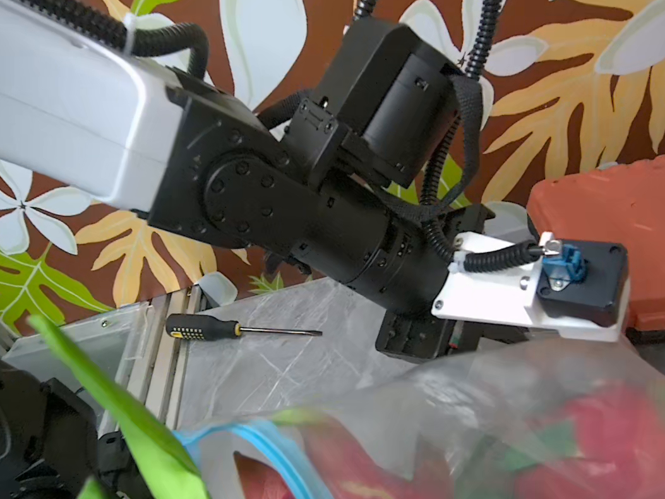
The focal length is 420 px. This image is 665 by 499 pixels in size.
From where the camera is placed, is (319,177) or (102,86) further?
(319,177)

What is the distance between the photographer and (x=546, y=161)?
552mm

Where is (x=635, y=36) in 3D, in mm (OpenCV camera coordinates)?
(296, -194, 487)

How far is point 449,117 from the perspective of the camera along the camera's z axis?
0.799ft

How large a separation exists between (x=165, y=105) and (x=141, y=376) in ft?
1.244

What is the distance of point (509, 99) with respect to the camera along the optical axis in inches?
19.74

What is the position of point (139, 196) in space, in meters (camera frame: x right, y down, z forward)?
(-0.088, -0.022, 0.186)

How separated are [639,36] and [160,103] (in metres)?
0.506

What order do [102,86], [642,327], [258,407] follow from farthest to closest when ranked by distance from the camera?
[258,407], [642,327], [102,86]

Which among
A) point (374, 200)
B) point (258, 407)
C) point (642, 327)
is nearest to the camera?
point (374, 200)

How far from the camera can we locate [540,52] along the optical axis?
478mm

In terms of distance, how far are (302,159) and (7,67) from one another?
13.1 centimetres

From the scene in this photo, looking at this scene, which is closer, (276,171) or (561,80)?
(276,171)

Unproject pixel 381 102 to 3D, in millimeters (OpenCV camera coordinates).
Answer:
(23, -69, 229)

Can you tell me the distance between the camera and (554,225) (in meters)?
0.443

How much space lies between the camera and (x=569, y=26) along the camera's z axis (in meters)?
0.470

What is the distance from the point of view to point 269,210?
0.708 ft

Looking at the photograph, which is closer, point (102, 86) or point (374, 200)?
point (102, 86)

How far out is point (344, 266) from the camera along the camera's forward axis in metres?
0.257

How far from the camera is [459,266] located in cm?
26.8

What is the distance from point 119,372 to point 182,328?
92 millimetres

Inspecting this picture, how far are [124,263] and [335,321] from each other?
288mm

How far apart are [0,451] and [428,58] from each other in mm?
306
